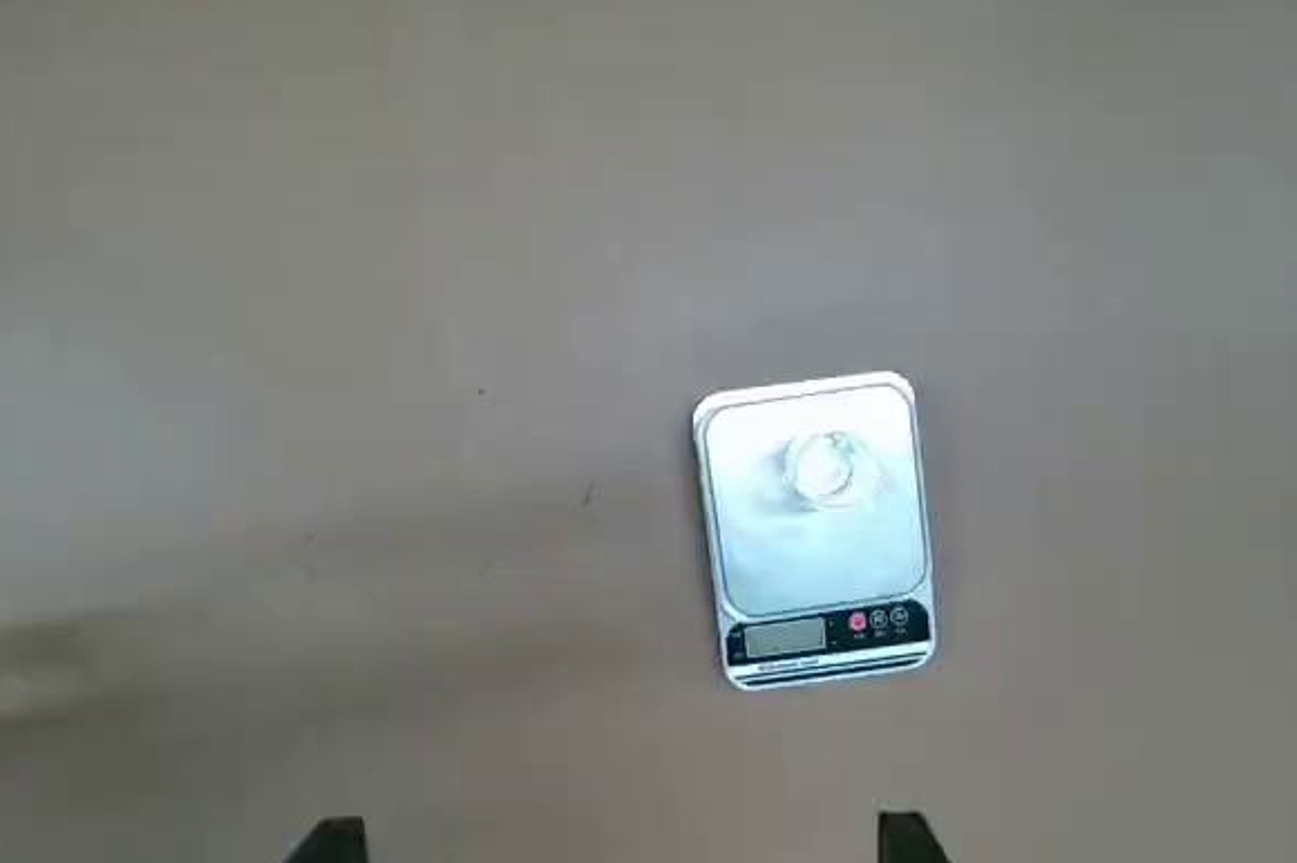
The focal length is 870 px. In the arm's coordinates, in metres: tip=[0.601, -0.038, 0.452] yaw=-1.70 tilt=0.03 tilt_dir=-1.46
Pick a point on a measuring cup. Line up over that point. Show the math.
Measuring cup: pixel (832, 470)
Going straight down, the gripper lands at: (651, 525)
Offset right in the image ≈ 0.117 m
Offset up in the image ≈ 0.038 m
Image right, in the arm's axes = (cos(yaw), sin(yaw)) = (cos(-1.70), sin(-1.70)) = (-0.129, -0.992)
Image up, in the arm's axes = (-sin(yaw), cos(yaw)) = (0.992, -0.129)
Move = offset right · image right + offset up · image up = 0.117 · (-0.129, -0.992) + 0.038 · (0.992, -0.129) = (0.023, -0.121) m
New position = tip + move = (0.601, -0.038) + (0.023, -0.121) = (0.624, -0.159) m
Length of the move = √(0.023² + (-0.121)²) = 0.123 m
Already lined up (within 0.02 m)? 0.123 ≥ 0.02, so no
